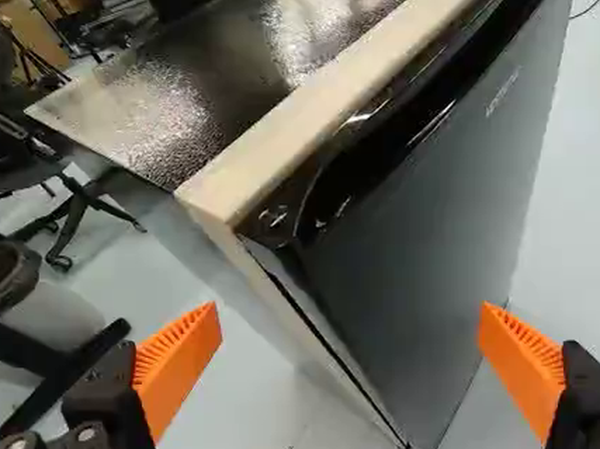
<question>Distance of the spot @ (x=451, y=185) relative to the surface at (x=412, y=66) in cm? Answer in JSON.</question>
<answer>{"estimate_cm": 9.1}</answer>
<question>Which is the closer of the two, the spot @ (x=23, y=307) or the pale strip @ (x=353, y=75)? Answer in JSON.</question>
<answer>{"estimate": "pale strip"}</answer>
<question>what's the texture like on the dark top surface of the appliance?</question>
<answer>shiny and pebbled</answer>
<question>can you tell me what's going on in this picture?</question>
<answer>an open gripper with orange ridged fingers is in front of a dark appliance with a pale edge along its top, with a black chair base on the light floor to the left.</answer>
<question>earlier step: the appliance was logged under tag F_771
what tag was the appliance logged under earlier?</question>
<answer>F_771</answer>
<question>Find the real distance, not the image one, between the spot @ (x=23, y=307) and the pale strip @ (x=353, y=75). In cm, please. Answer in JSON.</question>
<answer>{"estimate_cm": 119.8}</answer>
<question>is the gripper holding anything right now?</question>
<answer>no, nothing</answer>
